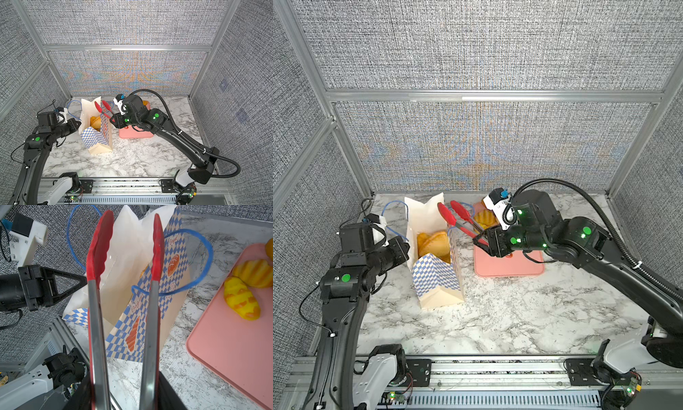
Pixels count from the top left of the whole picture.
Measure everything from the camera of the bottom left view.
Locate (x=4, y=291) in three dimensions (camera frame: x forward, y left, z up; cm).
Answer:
(18.8, 21.1, 2.4)

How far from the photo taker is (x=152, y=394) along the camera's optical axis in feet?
0.243

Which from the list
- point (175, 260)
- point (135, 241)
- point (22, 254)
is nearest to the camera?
point (22, 254)

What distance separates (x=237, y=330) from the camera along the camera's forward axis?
374 mm

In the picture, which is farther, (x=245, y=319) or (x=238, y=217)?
(x=238, y=217)

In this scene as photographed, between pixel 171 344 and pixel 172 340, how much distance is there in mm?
11

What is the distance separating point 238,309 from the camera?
36.7 cm

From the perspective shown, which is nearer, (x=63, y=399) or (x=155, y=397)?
(x=155, y=397)

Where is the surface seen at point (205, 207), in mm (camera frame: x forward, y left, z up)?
(552, -279, 385)

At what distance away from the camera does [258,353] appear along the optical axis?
0.346 metres

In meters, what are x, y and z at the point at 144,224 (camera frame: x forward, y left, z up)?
(0.284, -0.015, 0.171)

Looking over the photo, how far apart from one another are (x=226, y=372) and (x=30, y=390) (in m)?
0.503

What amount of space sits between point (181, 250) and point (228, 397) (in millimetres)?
347

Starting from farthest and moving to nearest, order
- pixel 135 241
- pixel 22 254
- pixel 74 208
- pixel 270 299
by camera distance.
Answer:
pixel 74 208 → pixel 270 299 → pixel 135 241 → pixel 22 254

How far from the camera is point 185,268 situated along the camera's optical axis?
1.168ft

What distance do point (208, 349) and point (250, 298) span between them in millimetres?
160

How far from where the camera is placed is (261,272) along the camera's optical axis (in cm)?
36.2

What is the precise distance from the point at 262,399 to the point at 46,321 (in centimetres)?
80.3

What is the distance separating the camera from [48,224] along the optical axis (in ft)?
1.498

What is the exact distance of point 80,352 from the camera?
0.527 m

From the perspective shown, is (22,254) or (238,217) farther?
(238,217)

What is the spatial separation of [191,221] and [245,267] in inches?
11.93

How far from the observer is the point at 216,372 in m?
0.355
